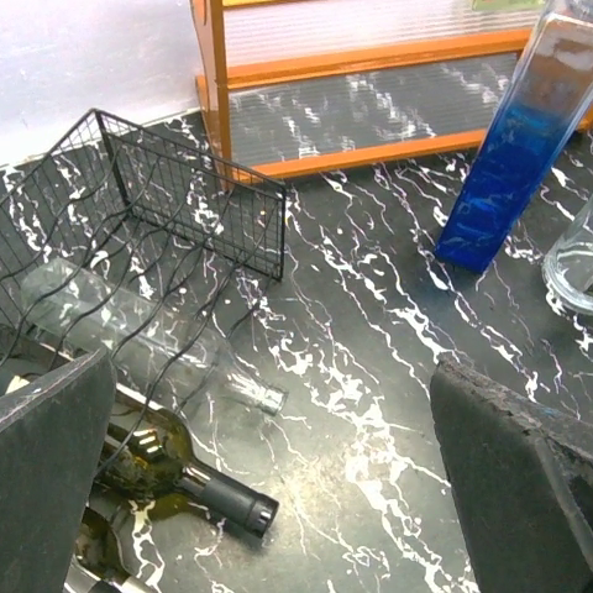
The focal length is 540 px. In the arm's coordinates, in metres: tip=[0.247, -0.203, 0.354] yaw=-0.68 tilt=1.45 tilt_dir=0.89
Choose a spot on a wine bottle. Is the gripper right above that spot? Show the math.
Wine bottle: at (95, 330)
Going straight down, the gripper lands at: (254, 535)
Offset right in the picture ~ -0.141 m
Offset up in the picture ~ 0.162 m
Picture right, in the arm's axes = (cos(yaw), sin(yaw)) = (cos(-0.68), sin(-0.68)) = (0.778, -0.629)
Picture up, in the arm's axes = (-sin(yaw), cos(yaw)) = (0.629, 0.778)
Move = offset right * picture right + offset up * picture up = -0.141 * (0.778, -0.629) + 0.162 * (0.629, 0.778) = (-0.008, 0.215) m
Goal = tip + move = (0.247, -0.203) + (-0.008, 0.215) = (0.239, 0.012) m
Distance to move = sqrt((-0.008)**2 + 0.215**2) = 0.215 m
Lined up (within 0.02 m)? 0.215 >= 0.02, so no
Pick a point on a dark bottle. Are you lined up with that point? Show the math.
Dark bottle: at (157, 468)
Going straight down, the gripper lands at: (254, 535)
Offset right in the picture ~ -0.073 m
Offset up in the picture ~ 0.043 m
Picture right, in the arm's axes = (cos(yaw), sin(yaw)) = (cos(-0.68), sin(-0.68)) = (0.778, -0.629)
Picture up, in the arm's axes = (-sin(yaw), cos(yaw)) = (0.629, 0.778)
Move = offset right * picture right + offset up * picture up = -0.073 * (0.778, -0.629) + 0.043 * (0.629, 0.778) = (-0.030, 0.079) m
Goal = tip + move = (0.247, -0.203) + (-0.030, 0.079) = (0.217, -0.124) m
Distance to move = sqrt((-0.030)**2 + 0.079**2) = 0.085 m
Lined up (within 0.02 m)? 0.085 >= 0.02, so no
